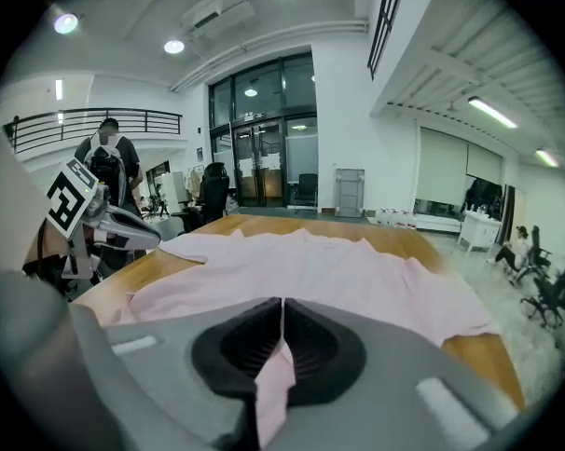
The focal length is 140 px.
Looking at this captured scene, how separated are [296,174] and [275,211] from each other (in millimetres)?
1189

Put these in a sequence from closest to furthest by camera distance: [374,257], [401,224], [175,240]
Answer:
[374,257] < [175,240] < [401,224]

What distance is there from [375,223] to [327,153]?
1.938 meters

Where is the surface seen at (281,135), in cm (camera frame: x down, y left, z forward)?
(-242.2, 4.1, 342.1)

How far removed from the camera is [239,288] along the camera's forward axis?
0.258 meters

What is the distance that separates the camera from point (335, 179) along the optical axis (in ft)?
10.155

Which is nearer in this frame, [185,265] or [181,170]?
[185,265]

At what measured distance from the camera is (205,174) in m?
1.225

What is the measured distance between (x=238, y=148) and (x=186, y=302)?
183.77 inches

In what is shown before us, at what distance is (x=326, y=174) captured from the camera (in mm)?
3156

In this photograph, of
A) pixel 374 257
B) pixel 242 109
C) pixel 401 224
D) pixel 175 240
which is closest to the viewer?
pixel 374 257

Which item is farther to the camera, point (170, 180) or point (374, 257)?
point (170, 180)

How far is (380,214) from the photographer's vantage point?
2893 mm

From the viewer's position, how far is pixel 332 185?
125.51 inches

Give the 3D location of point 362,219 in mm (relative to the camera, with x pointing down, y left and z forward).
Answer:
(-147, -1829, 2971)

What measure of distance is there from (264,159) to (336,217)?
2.556 m

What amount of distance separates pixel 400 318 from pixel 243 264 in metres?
0.341

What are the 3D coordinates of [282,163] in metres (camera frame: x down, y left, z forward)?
(-1.715, 0.015, 3.706)

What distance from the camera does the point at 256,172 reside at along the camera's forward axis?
4.037 m

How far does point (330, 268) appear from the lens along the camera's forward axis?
31.5 centimetres

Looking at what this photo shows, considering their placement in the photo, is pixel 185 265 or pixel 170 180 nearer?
pixel 185 265

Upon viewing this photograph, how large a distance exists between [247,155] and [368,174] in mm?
3354

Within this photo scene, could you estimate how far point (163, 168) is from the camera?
497.6 cm
